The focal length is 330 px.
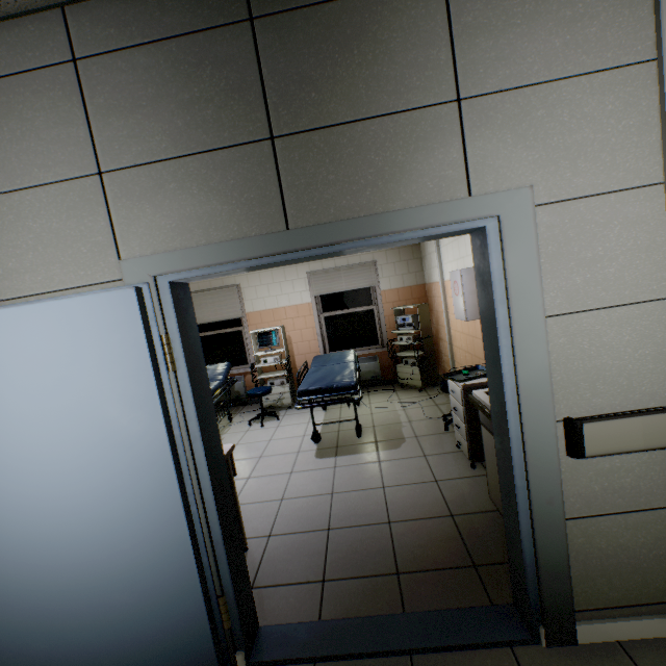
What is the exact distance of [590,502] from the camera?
62.0 inches

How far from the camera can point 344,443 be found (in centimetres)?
428

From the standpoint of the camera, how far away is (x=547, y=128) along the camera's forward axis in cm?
141

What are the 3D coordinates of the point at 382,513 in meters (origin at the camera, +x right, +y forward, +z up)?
(0.42, 2.83, -1.53)

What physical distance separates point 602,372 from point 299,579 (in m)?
2.24

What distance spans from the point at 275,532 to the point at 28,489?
183cm

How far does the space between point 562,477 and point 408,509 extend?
5.12 ft

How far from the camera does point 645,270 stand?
56.9 inches

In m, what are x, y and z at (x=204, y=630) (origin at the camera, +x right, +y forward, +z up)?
(-0.64, 1.65, -1.48)

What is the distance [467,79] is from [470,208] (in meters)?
0.53

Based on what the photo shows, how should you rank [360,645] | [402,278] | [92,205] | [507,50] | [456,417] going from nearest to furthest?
[507,50], [92,205], [360,645], [456,417], [402,278]

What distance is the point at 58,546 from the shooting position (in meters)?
1.59

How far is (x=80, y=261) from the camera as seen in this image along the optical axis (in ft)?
5.20

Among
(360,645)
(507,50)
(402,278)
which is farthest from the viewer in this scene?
(402,278)

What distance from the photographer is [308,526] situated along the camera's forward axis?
282cm

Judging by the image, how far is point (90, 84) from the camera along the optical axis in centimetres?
149

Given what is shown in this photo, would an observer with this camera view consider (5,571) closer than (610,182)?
No

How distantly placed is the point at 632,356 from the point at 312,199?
1.59 m

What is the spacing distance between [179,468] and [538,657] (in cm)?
196

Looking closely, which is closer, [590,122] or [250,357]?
[590,122]

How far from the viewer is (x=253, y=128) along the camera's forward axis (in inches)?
58.0

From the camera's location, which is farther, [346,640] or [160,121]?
[346,640]

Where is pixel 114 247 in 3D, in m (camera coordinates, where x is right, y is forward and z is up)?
(-1.03, 1.57, 0.40)
